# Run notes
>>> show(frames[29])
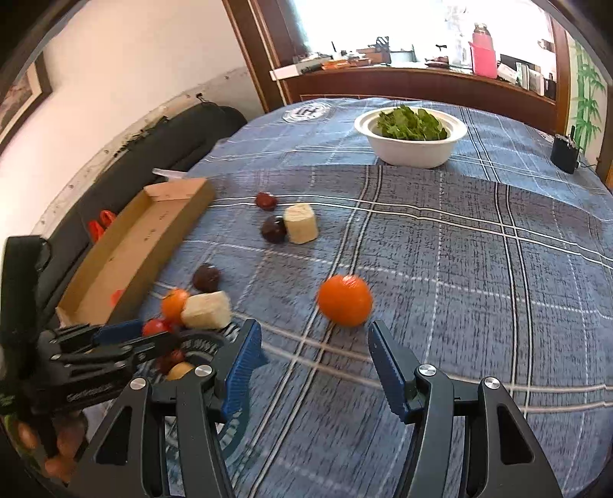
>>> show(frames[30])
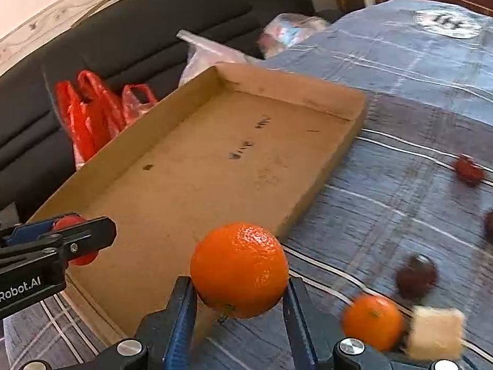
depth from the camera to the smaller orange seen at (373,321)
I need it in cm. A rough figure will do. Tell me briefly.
Maybe 16 centimeters.
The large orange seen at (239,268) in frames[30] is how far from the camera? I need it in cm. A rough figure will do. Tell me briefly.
11 centimeters from the camera.
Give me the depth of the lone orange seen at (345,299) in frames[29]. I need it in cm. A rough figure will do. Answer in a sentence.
Its depth is about 14 centimeters.
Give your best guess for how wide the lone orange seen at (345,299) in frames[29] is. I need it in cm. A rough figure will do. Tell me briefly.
Around 4 centimeters across.
